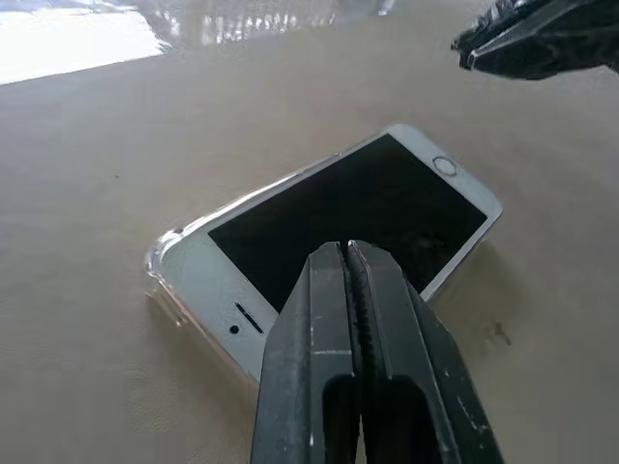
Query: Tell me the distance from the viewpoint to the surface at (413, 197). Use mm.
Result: 151 mm
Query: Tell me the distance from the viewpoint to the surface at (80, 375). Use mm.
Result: 89 mm
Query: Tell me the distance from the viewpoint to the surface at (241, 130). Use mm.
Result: 158 mm
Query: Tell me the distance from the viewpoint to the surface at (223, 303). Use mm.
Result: 103 mm
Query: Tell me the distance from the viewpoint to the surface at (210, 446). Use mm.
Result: 87 mm
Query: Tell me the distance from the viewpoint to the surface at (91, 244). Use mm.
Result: 108 mm
